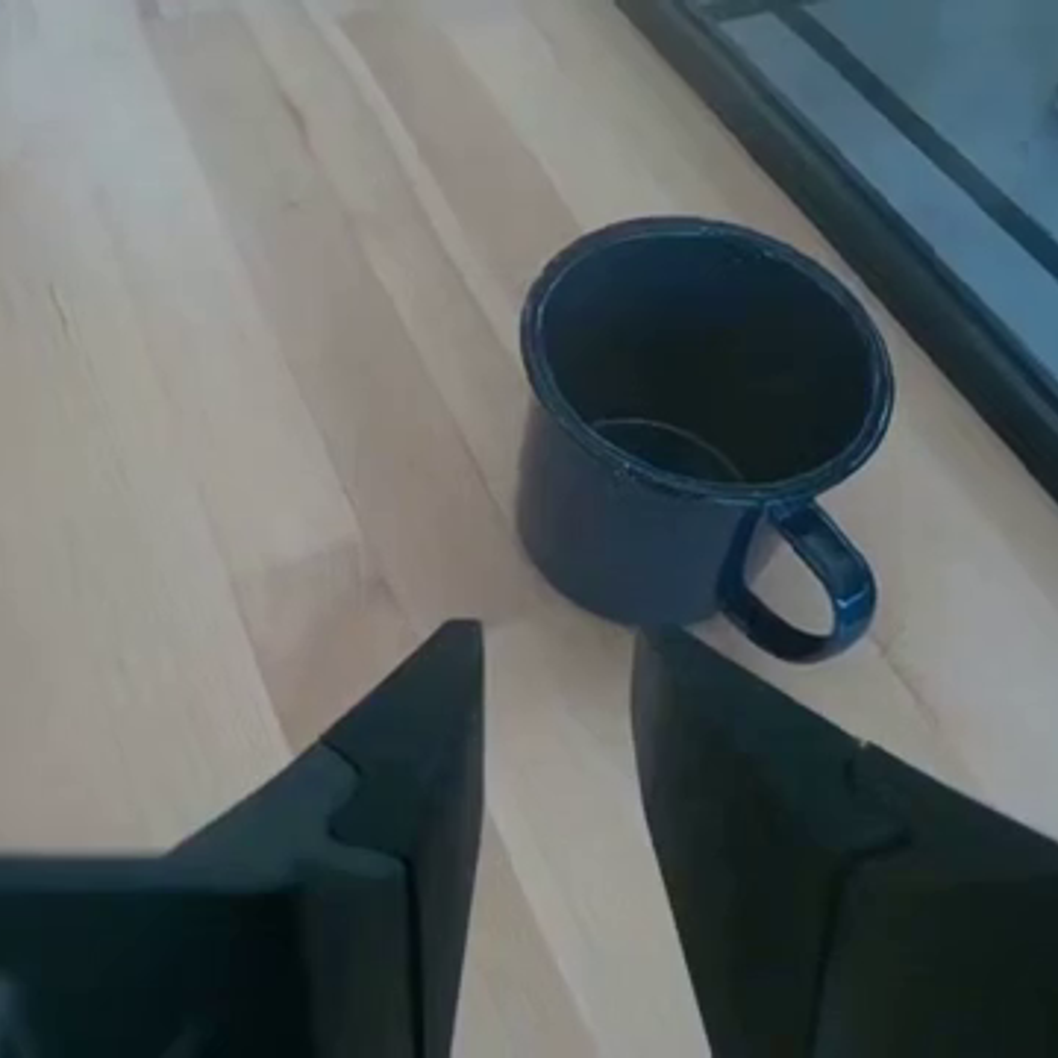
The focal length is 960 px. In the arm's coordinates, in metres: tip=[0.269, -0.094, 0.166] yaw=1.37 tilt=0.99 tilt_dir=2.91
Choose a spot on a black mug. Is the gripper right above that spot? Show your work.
Black mug: at (703, 412)
Where the gripper would land: (469, 989)
Offset right in the image ~ 0.079 m
Offset up in the image ~ 0.178 m
Image right, in the arm's axes = (cos(yaw), sin(yaw)) = (cos(1.37), sin(1.37)) = (0.199, 0.980)
Image up, in the arm's axes = (-sin(yaw), cos(yaw)) = (-0.980, 0.199)
Move = offset right * image right + offset up * image up = 0.079 * (0.199, 0.980) + 0.178 * (-0.980, 0.199) = (-0.159, 0.113) m
New position = tip + move = (0.269, -0.094) + (-0.159, 0.113) = (0.110, 0.019) m
Length of the move = sqrt((-0.159)**2 + 0.113**2) = 0.195 m
Lined up (within 0.02 m)? 0.195 >= 0.02, so no
